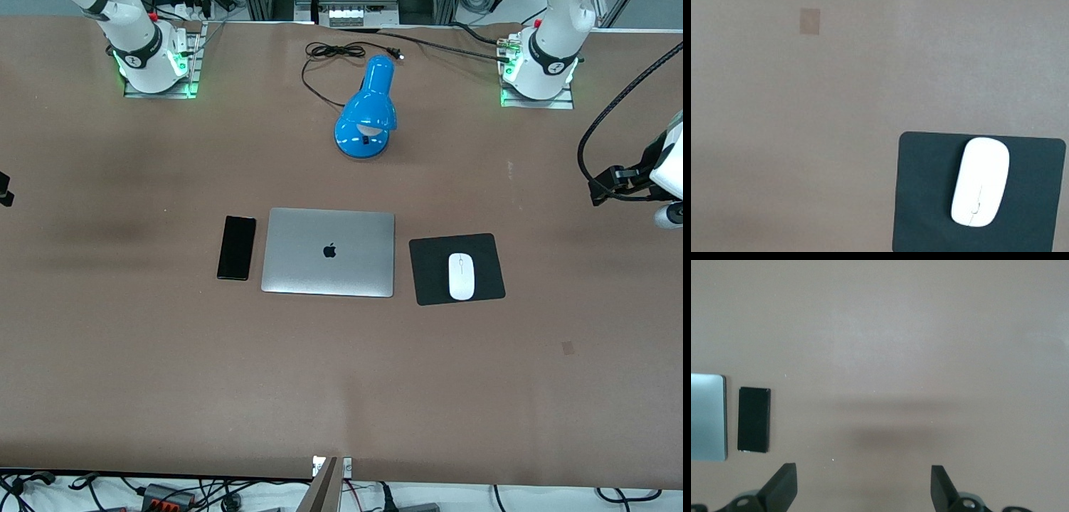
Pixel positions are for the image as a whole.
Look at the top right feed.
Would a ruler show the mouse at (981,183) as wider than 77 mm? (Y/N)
N
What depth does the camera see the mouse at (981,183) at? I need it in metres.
0.518
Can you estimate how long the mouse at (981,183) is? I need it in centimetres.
11.4
